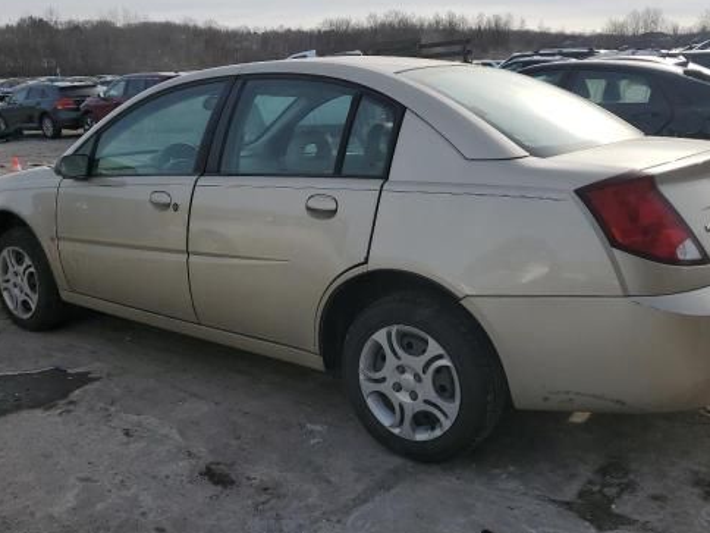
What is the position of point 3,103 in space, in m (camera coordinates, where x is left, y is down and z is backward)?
(10.82, -5.02, -24.87)

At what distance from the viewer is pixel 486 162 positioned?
3038 millimetres

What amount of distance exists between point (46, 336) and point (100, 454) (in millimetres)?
1840

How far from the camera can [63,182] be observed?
4736 millimetres

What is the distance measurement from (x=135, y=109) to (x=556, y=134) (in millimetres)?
2346

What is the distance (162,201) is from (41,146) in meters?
19.0

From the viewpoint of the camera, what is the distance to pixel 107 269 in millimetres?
4487

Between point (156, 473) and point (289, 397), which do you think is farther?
point (289, 397)

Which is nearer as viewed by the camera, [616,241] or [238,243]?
[616,241]

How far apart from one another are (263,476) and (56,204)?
235 centimetres

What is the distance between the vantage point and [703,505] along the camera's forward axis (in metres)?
2.94

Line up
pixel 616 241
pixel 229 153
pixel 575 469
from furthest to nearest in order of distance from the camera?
pixel 229 153, pixel 575 469, pixel 616 241

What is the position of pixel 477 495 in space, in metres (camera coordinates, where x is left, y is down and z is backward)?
(-0.47, 0.88, -3.08)

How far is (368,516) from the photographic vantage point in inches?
117

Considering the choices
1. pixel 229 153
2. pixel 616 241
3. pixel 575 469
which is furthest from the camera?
pixel 229 153

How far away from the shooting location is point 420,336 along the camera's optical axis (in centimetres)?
321

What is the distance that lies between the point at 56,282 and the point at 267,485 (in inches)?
94.8

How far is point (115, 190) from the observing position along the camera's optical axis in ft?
14.4

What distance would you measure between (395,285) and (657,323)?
1070 mm

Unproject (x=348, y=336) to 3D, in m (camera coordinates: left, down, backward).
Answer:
(0.03, 0.30, -3.42)

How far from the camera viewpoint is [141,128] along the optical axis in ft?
14.5

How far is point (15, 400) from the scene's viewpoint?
4166 mm
